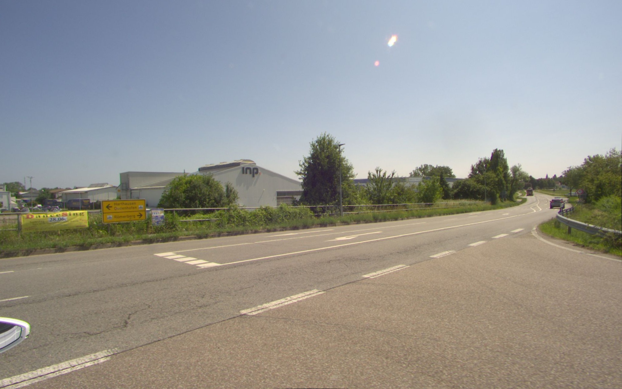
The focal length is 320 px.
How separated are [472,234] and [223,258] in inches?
432

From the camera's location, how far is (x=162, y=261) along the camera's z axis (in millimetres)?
8391

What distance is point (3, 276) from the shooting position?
6754mm

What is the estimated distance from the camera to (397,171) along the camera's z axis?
34.1 meters

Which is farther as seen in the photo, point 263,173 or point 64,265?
point 263,173

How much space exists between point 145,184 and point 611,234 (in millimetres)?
68022

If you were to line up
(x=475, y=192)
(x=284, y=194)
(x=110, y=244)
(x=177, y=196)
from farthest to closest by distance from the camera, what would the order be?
(x=475, y=192) → (x=284, y=194) → (x=177, y=196) → (x=110, y=244)

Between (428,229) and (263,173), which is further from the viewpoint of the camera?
(263,173)

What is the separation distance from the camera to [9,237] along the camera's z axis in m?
12.0

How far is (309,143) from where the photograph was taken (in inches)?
1071

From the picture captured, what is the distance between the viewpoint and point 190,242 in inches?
505

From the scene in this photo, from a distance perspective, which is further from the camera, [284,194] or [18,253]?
[284,194]

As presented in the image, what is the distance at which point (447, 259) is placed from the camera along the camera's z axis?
824cm

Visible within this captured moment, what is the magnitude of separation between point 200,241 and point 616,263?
13.2 m

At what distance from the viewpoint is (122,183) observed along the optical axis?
6515 cm

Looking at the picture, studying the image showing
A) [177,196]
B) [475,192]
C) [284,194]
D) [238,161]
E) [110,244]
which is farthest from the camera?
[475,192]

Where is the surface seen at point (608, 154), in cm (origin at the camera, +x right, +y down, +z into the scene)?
(4330, -644, 4635)

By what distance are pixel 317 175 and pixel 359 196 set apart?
630 cm

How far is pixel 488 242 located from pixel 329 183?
1750cm

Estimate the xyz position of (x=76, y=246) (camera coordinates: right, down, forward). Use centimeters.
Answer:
(-829, 157, 1125)

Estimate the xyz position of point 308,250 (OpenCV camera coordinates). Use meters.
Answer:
(-0.10, 1.51, 10.10)

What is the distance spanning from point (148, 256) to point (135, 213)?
723cm

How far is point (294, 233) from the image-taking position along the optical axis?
16.0 meters
